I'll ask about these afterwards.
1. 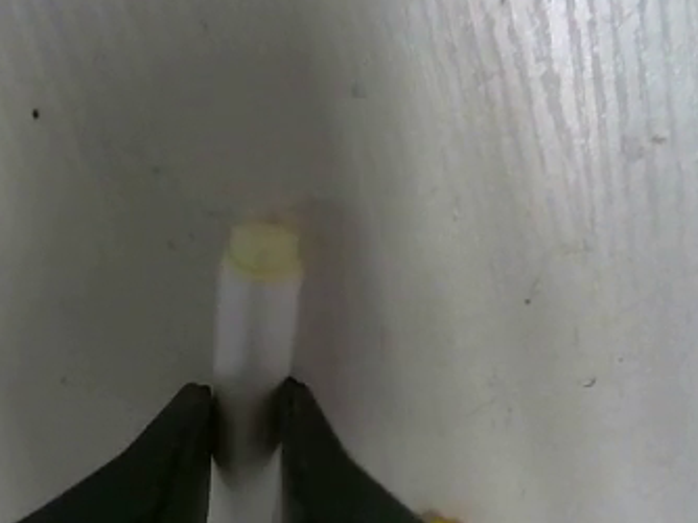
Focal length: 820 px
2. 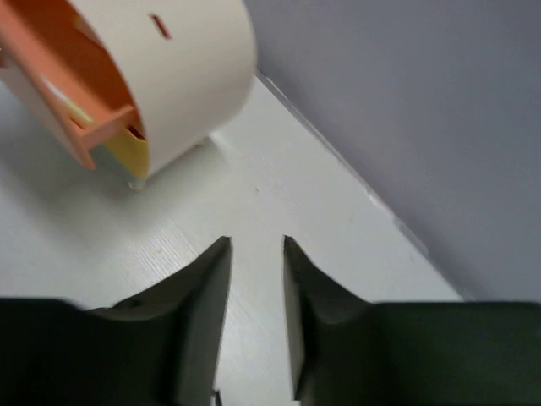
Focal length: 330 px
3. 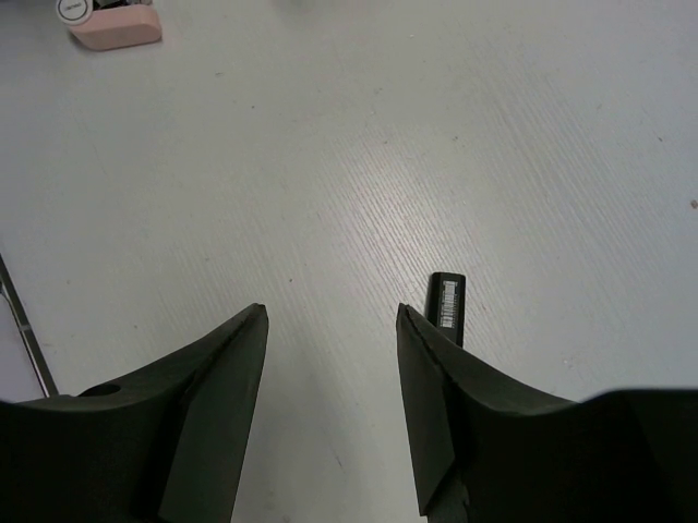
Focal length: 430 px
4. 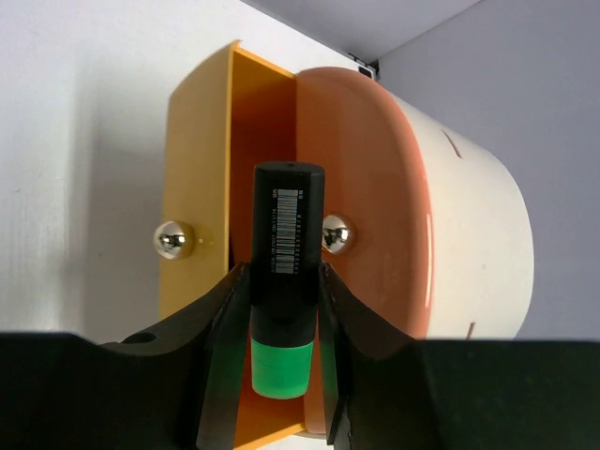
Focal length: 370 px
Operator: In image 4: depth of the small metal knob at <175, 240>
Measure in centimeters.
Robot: 19.9 centimetres
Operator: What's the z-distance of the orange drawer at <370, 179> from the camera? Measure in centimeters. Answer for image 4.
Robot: 18.0 centimetres
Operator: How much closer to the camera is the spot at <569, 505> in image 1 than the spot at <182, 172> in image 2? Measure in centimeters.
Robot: 35.6 centimetres
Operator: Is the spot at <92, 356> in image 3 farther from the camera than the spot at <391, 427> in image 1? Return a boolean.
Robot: true
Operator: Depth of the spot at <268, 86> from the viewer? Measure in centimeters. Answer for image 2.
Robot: 64.8 centimetres
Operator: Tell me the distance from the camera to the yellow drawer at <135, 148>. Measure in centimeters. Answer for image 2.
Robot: 33.0 centimetres
